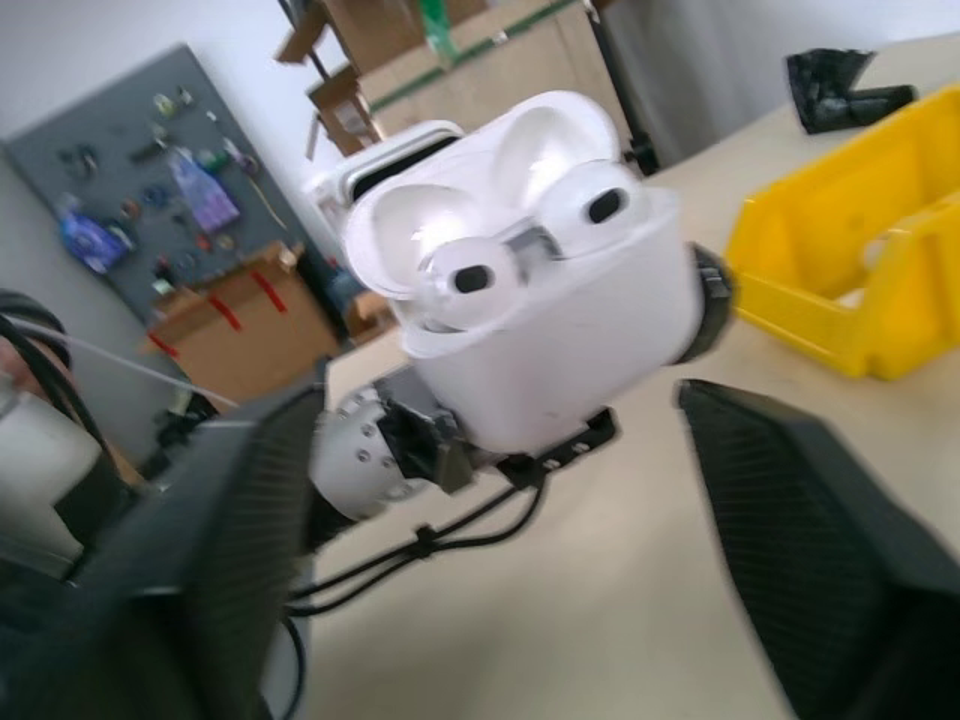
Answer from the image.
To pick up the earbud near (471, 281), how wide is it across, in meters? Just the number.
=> 0.020
